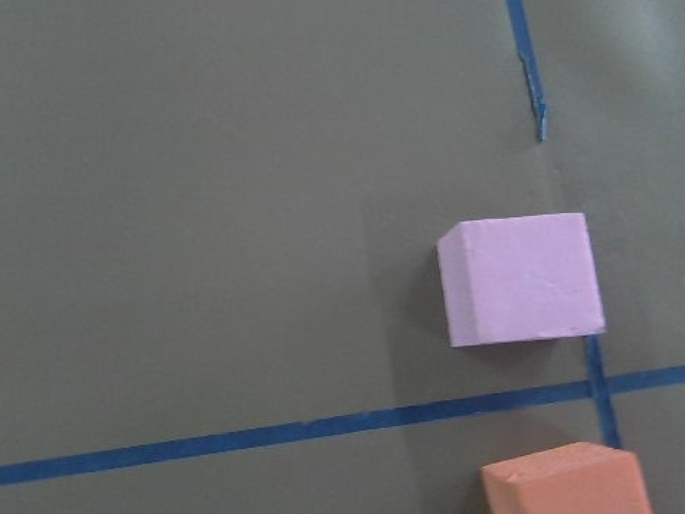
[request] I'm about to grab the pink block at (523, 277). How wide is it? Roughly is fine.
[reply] approximately 8 cm
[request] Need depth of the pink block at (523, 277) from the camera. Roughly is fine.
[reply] approximately 32 cm
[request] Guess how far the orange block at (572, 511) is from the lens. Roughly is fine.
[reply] approximately 30 cm
